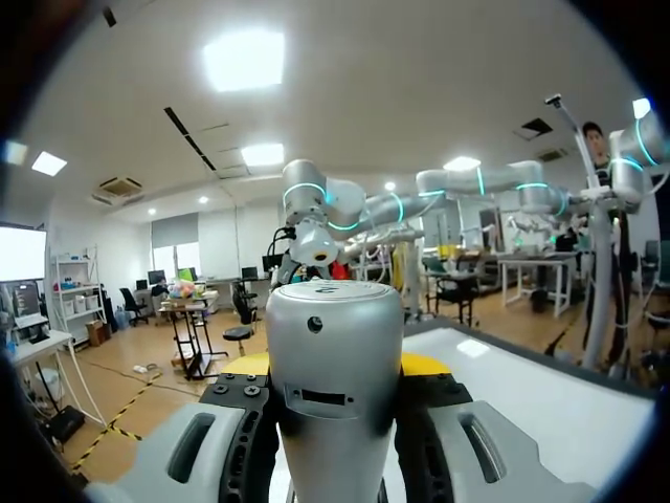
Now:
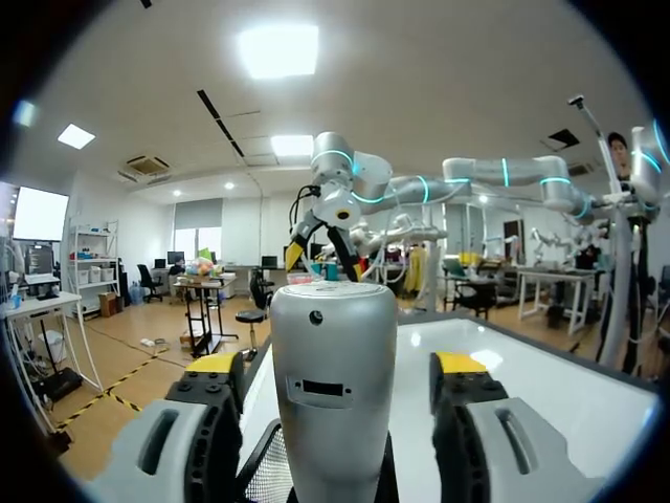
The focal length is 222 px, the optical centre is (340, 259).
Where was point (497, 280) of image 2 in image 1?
[478, 271]
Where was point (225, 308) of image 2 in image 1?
[211, 324]
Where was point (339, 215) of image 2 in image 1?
[317, 257]
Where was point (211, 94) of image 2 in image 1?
[179, 111]
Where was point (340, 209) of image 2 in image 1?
[317, 252]
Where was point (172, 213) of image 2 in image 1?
[148, 232]
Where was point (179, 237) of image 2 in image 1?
[158, 255]
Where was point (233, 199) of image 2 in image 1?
[208, 213]
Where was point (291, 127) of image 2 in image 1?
[260, 137]
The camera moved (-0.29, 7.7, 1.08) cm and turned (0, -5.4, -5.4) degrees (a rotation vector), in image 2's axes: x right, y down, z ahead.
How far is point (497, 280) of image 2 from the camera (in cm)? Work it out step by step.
In image 1: (478, 271)
Lens distortion: too large to triangulate
Depth ≈ 186.2 cm
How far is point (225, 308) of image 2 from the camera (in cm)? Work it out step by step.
In image 1: (211, 324)
Lens distortion: too large to triangulate
Depth ≈ 375.2 cm
